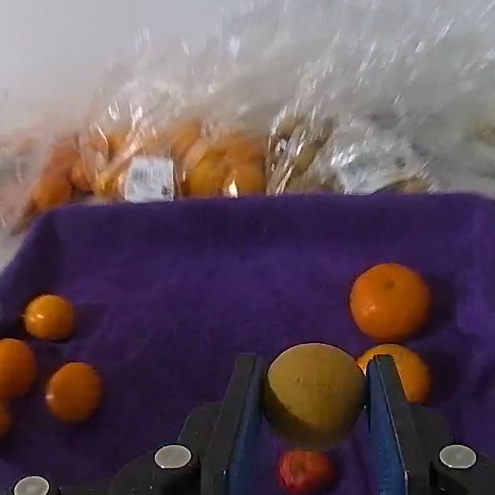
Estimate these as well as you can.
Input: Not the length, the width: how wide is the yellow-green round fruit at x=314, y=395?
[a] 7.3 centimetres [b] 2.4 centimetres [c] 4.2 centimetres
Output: [b]
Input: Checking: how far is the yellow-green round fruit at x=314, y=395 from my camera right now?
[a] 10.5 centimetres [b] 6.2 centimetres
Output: [a]
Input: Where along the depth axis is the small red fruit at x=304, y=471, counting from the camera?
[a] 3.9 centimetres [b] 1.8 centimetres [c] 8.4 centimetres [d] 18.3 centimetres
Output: [d]
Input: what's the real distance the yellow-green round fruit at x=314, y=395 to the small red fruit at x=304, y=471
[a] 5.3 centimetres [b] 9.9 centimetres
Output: [b]
